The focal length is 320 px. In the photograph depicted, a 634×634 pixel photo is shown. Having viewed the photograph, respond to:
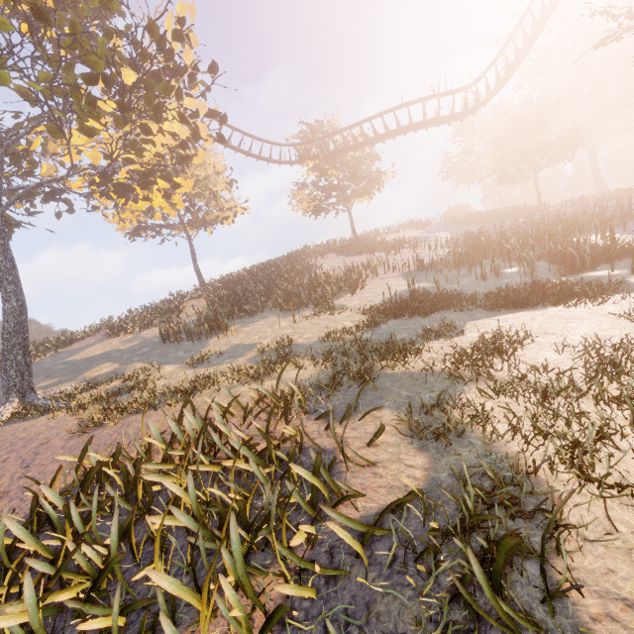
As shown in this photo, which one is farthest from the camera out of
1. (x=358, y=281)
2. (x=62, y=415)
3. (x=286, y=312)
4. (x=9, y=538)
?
(x=358, y=281)

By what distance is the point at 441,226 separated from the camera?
40.3 meters

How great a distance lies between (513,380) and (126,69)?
14462 millimetres

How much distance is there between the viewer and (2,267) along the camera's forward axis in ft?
35.4

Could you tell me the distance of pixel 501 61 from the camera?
4497 cm

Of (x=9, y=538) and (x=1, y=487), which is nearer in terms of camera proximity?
(x=9, y=538)

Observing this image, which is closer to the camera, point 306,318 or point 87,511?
point 87,511

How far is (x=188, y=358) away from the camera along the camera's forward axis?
40.4 ft

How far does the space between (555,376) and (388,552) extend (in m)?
4.41

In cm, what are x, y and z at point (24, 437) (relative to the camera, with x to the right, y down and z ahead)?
(-736, 303, 797)

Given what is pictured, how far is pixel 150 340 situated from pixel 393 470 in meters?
16.7

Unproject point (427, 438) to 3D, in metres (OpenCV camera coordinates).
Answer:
(1.57, 1.73, 4.51)

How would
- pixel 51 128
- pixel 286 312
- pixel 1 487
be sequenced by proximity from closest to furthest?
1. pixel 1 487
2. pixel 51 128
3. pixel 286 312

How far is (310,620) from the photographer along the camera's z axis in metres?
2.55

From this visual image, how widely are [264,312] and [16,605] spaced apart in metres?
15.0

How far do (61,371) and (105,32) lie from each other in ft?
44.7

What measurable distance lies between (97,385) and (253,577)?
1044 centimetres

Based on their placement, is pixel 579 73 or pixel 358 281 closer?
pixel 358 281

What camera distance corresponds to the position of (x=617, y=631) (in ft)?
6.88

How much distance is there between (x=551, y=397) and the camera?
15.4ft

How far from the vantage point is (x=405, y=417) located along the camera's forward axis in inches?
188

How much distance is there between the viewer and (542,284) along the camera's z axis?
10.6m

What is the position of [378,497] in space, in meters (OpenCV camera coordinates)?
(0.72, 2.10, 3.68)
